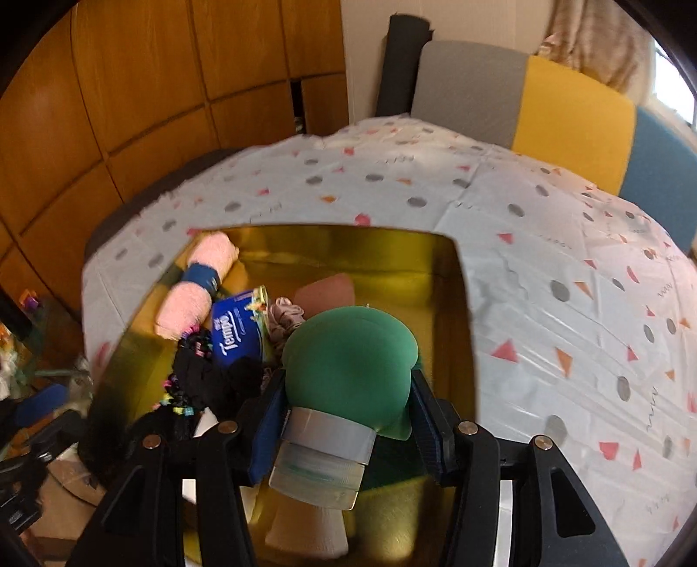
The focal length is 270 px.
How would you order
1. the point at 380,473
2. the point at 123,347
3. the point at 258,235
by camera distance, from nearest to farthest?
the point at 380,473
the point at 123,347
the point at 258,235

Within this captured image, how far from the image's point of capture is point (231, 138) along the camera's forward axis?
2.570ft

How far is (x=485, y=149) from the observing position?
511 millimetres

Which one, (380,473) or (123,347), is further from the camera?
(123,347)

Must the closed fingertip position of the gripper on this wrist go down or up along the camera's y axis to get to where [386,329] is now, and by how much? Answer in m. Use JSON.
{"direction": "up", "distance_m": 0.026}

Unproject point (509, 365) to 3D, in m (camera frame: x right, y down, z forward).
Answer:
(0.138, 0.052, 0.193)

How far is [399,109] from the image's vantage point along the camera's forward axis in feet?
2.70

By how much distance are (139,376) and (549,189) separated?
70.2 centimetres

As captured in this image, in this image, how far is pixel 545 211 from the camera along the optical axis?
350mm

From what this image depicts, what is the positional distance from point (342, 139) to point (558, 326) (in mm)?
611

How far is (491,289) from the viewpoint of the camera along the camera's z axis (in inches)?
9.64

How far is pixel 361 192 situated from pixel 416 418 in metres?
0.35

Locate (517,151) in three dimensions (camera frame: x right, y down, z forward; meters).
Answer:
(0.526, -0.468, 0.599)

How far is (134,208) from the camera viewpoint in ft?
1.59

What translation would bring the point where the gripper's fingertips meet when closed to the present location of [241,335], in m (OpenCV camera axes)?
(-0.082, -0.013, 0.065)

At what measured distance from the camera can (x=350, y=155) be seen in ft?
1.53

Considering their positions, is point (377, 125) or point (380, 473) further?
point (377, 125)

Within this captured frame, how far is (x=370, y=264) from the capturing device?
10.34 inches

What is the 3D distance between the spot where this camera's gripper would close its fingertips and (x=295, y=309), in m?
0.07

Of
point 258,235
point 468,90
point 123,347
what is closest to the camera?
point 123,347

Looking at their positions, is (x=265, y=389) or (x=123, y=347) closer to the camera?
(x=265, y=389)

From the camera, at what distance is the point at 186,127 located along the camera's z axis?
2.028ft

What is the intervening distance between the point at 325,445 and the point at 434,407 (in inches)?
1.62

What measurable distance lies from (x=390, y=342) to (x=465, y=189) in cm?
37.3

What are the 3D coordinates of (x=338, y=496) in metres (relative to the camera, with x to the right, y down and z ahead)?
(-0.003, 0.075, 0.086)

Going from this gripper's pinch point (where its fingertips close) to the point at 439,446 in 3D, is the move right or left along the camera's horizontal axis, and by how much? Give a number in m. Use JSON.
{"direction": "right", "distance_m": 0.027}

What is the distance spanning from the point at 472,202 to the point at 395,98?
0.80 meters
